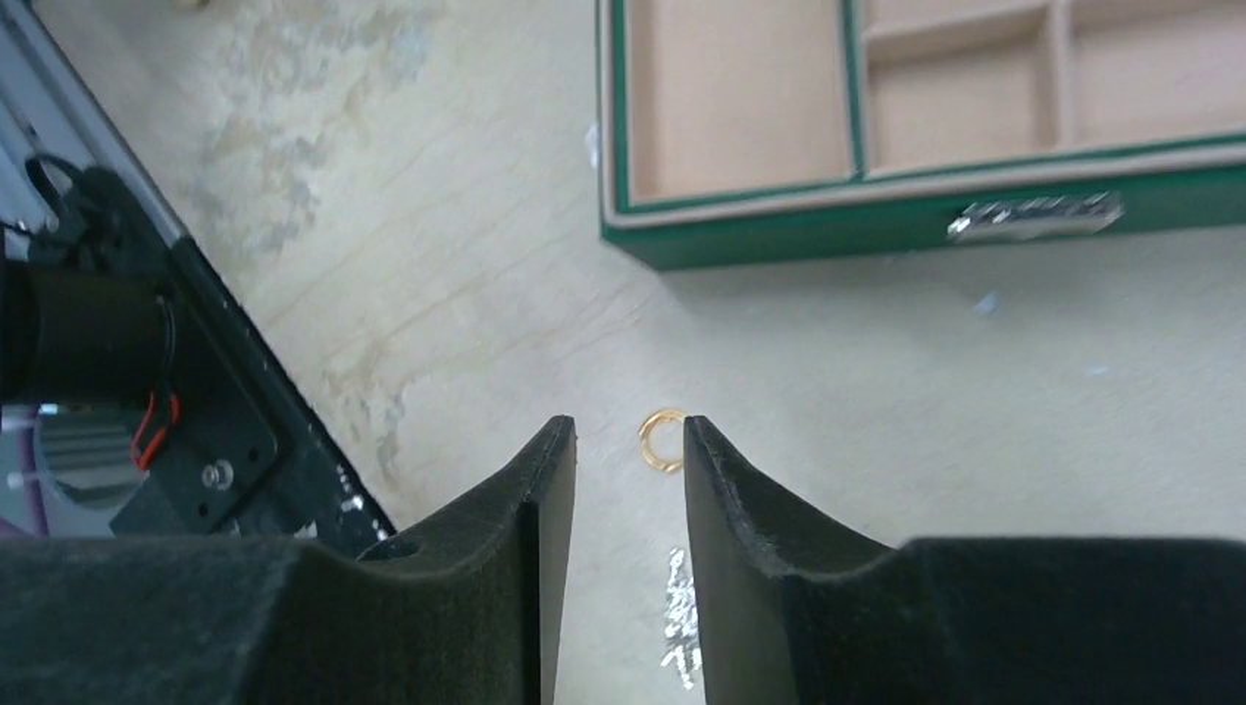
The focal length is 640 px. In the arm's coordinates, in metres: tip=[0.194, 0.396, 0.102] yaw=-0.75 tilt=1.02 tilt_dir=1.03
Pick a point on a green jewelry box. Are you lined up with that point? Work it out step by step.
Green jewelry box: at (827, 128)
Where the gripper would land if it went straight down: (709, 425)
Offset right in the picture ≈ 0.045 m
Offset up in the picture ≈ 0.083 m
Picture right, in the arm's axes = (cos(yaw), sin(yaw)) = (cos(-0.75), sin(-0.75)) = (0.732, -0.682)
Picture up, in the arm's axes = (-sin(yaw), cos(yaw)) = (0.682, 0.732)
Move = offset right × picture right + offset up × picture up = 0.045 × (0.732, -0.682) + 0.083 × (0.682, 0.732) = (0.090, 0.030) m
Goal = tip + move = (0.194, 0.396) + (0.090, 0.030) = (0.284, 0.426) m
Distance to move = √(0.090² + 0.030²) = 0.095 m
Lined up (within 0.02 m)? 0.095 ≥ 0.02, so no
